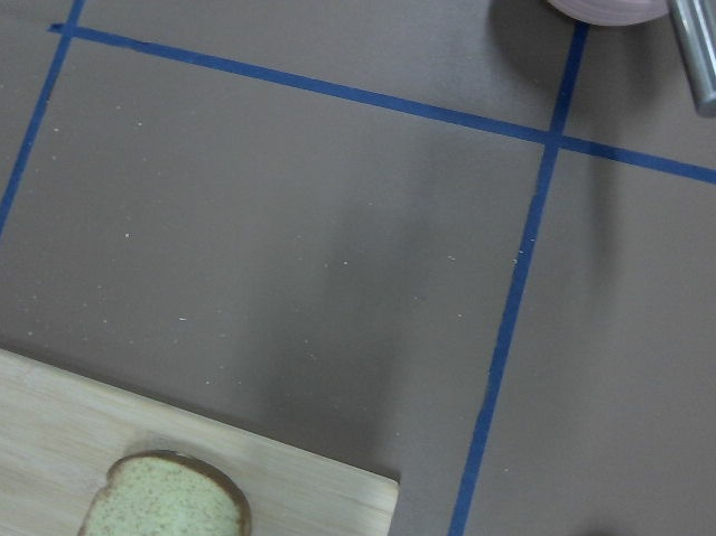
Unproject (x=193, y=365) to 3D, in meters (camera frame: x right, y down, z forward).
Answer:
(-0.124, 0.073, 0.390)

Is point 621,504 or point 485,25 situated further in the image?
point 485,25

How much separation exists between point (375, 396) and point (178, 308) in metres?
0.164

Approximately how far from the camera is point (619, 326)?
1.187 ft

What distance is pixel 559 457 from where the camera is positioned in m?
0.354

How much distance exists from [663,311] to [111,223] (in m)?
0.416

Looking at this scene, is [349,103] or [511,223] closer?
[511,223]

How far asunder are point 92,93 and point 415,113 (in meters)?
0.265

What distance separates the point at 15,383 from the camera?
0.387 m

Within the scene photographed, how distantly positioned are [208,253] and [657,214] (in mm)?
331

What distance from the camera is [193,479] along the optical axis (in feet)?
1.141

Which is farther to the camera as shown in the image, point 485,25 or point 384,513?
point 485,25

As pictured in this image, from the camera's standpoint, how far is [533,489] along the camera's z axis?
0.353 m

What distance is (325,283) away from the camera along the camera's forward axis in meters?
0.387

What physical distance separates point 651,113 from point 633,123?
15 mm

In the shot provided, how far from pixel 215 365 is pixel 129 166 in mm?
174

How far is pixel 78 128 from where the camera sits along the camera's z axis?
0.423 metres

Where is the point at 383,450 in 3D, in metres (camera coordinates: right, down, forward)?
(0.018, 0.129, 0.367)

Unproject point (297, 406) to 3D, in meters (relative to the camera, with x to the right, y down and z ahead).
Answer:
(-0.044, 0.101, 0.378)

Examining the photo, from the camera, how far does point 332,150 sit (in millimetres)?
399

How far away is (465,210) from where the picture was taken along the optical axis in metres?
0.383
